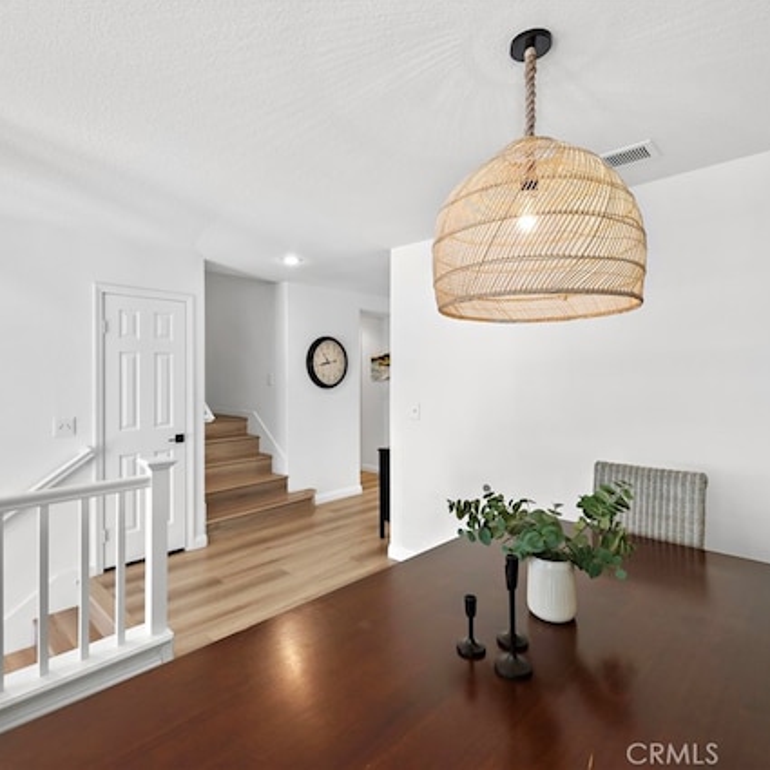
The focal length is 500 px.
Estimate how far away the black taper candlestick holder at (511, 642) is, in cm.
110.9
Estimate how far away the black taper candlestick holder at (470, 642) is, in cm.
115.5
